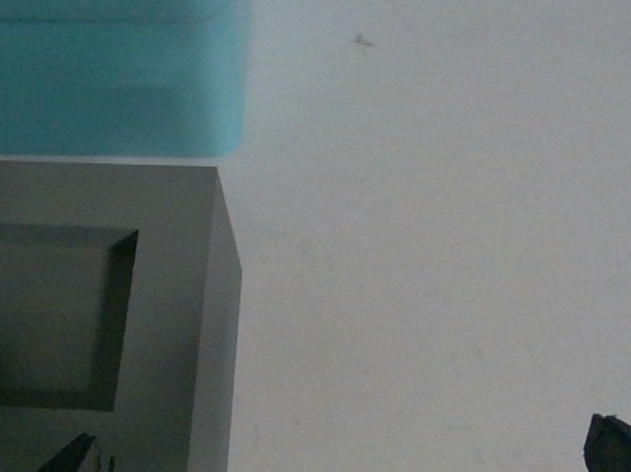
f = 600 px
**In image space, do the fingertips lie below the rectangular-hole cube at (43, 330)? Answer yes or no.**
yes

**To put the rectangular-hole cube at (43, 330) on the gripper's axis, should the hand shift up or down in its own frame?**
down

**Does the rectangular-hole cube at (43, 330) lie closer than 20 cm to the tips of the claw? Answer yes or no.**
yes

